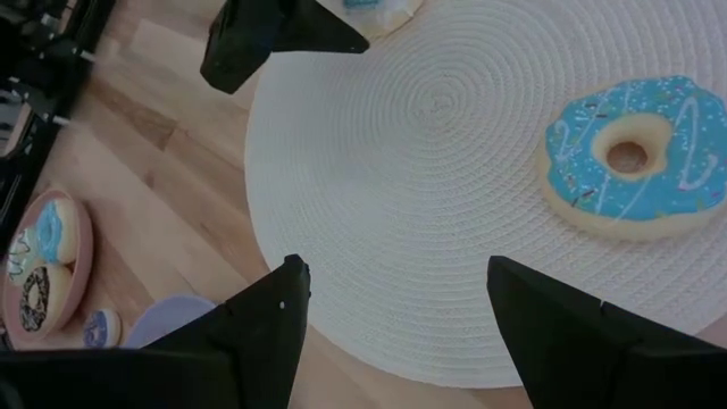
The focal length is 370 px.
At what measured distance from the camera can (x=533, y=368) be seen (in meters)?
0.084

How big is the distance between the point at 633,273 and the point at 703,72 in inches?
4.24

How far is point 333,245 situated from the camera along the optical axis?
28.0cm

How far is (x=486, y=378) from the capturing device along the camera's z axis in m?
0.211

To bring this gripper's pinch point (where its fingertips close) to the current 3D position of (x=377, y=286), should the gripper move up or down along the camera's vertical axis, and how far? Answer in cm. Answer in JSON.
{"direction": "down", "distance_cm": 3.8}

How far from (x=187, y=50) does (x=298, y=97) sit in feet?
0.665

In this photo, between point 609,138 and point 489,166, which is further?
point 489,166

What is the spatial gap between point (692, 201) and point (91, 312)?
1.828ft

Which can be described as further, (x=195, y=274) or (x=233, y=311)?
(x=195, y=274)

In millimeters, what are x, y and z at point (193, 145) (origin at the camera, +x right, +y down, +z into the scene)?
(-183, -63, 392)

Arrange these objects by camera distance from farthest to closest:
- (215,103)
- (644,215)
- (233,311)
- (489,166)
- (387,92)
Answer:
(215,103), (387,92), (489,166), (644,215), (233,311)

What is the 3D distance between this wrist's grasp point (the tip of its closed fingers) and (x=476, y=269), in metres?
0.130

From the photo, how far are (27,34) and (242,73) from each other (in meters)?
0.561

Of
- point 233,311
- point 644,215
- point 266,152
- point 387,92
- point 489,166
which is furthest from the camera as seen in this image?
point 266,152

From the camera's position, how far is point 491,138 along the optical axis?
0.234m

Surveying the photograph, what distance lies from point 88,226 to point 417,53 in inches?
17.26

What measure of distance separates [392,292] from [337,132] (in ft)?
0.434

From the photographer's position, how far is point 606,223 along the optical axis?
0.575 feet

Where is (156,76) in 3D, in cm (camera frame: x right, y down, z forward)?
(-26.2, -16.0, 45.9)

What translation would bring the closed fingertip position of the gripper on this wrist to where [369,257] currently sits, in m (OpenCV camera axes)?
(-0.008, 0.018, 0.153)

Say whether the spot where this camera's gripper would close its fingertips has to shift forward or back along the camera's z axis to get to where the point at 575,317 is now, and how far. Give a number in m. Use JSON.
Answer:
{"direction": "back", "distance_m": 0.040}

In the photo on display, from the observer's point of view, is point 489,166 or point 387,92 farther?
point 387,92

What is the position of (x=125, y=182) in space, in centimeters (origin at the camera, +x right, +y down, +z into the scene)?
(-29.3, -2.8, 45.0)

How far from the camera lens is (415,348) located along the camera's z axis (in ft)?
0.771

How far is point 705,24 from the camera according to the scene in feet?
0.622

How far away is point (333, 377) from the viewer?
26.1 cm

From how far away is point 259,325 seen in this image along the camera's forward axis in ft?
0.224
